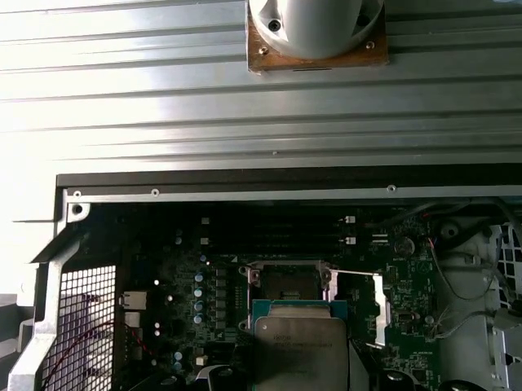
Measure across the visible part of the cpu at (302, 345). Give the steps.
Physical size ≈ 4.0 cm
Endpoints: (254, 345), (347, 345)
Apparent size = 347 - 254 = 93 px
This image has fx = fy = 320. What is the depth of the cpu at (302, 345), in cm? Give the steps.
Distance from the camera = focal length × physical size / apparent size = 320 × 4.0 / 93 = 13.8 cm
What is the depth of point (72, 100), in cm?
39.2
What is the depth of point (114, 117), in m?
0.384
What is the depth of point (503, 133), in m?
0.346
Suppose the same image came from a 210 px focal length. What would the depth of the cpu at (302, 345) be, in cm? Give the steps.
Distance from the camera = focal length × physical size / apparent size = 210 × 4.0 / 93 = 9.0 cm
